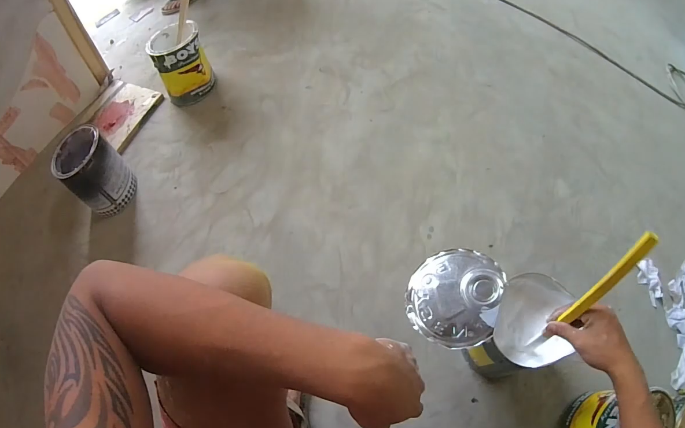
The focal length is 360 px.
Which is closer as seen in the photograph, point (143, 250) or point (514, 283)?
point (514, 283)

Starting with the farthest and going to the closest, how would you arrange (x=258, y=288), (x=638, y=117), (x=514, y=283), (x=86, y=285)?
1. (x=638, y=117)
2. (x=514, y=283)
3. (x=258, y=288)
4. (x=86, y=285)

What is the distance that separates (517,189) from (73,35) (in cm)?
140.7

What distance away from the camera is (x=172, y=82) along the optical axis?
883mm

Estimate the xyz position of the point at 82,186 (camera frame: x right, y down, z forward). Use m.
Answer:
(-0.600, -0.056, 0.656)

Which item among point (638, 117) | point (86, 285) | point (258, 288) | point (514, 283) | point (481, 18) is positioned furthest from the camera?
point (481, 18)

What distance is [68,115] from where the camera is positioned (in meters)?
0.937

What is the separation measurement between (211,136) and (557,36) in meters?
1.309

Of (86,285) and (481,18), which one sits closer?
(86,285)

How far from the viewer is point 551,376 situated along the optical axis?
58.8cm

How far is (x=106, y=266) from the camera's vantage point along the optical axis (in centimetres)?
25.1

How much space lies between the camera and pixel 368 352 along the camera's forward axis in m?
0.251

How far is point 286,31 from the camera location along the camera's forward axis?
1103mm

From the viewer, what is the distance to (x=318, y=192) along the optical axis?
0.813 m

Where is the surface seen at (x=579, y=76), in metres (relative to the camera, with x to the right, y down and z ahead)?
(0.832, -0.475, 0.973)

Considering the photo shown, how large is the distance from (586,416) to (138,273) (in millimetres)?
729

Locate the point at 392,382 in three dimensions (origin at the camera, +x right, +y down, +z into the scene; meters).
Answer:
(0.038, 0.132, 0.254)

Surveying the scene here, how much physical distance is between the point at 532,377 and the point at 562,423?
0.130m

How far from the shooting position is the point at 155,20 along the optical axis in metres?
1.219

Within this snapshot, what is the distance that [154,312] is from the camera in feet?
0.751

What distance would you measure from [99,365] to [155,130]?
2.941 feet

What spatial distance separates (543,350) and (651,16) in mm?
2395
